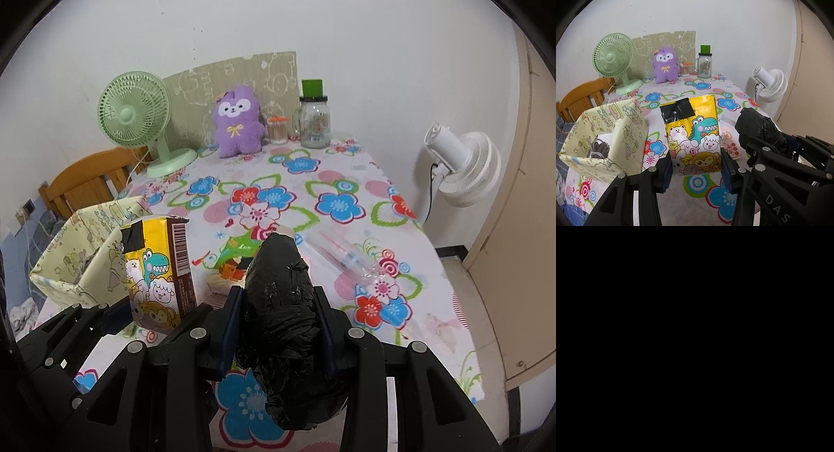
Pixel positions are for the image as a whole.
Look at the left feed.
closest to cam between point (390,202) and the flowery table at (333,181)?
point (390,202)
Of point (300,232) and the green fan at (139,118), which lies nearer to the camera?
point (300,232)
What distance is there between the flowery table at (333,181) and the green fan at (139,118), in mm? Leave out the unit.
474
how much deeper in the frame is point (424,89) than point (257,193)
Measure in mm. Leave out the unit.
71
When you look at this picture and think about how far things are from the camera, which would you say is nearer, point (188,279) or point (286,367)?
point (286,367)
